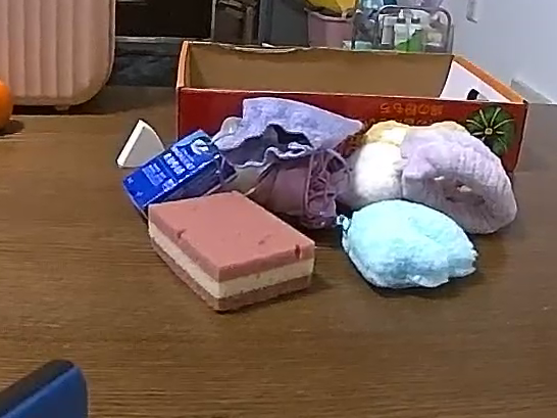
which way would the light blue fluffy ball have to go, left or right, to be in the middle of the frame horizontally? Left
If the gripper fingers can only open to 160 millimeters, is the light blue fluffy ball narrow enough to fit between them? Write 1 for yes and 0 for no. 1
